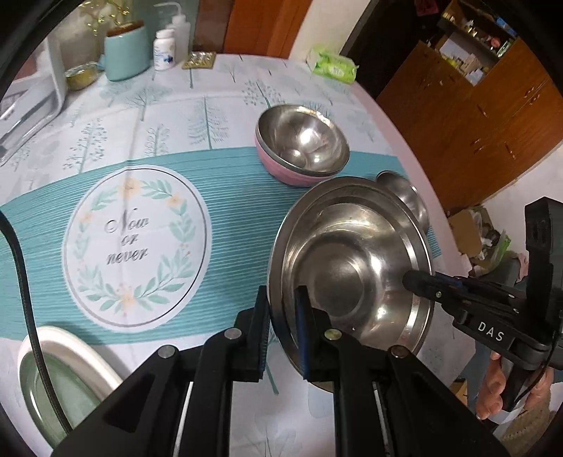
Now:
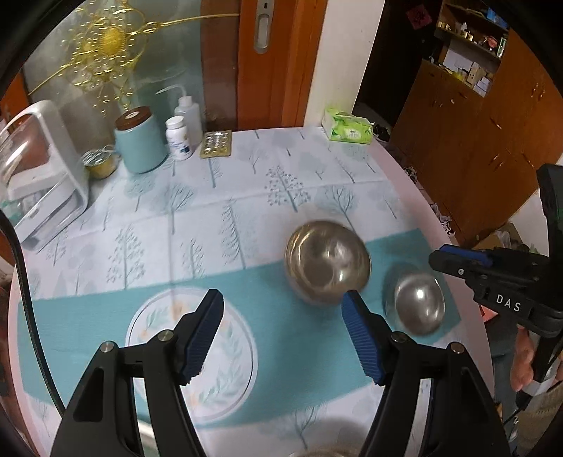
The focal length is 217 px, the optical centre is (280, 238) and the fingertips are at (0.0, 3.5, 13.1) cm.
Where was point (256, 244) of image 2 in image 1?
[226, 130]
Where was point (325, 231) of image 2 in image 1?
[302, 113]
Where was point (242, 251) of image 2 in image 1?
[210, 135]
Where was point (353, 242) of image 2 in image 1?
[331, 128]
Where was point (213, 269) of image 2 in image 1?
[177, 148]
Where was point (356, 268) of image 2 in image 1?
[334, 152]
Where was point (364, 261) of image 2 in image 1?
[342, 147]
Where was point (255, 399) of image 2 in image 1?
[204, 295]
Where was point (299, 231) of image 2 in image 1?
[273, 111]
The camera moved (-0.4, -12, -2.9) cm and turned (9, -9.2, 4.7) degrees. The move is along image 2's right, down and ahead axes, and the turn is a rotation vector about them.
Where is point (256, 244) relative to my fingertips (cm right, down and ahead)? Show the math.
Same point in image 1: (226, 130)
Lens distortion: too large to triangulate
Estimated depth ≈ 35.6 cm
Right of the camera = (x − centre x) × depth / focal length = (256 − 280) × 35.6 / 217 = -3.9 cm
Down from the camera = (y − centre y) × depth / focal length = (244 − 238) × 35.6 / 217 = 1.0 cm
From the fingertips = (right, down, depth) − fingertips = (-3.9, 1.0, 35.6) − (0.0, 3.5, 13.1) = (-3.9, -2.5, 22.5) cm
Between the fingers? no
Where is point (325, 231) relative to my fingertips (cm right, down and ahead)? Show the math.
Same point in image 1: (302, 113)
Lens distortion: too large to triangulate
Estimated depth ≈ 30.4 cm
Right of the camera ≈ 6.5 cm
Down from the camera ≈ -1.0 cm
From the fingertips = (right, down, depth) − fingertips = (6.5, -1.0, 30.4) − (0.0, 3.5, 13.1) = (6.5, -4.5, 17.3) cm
Between the fingers? no
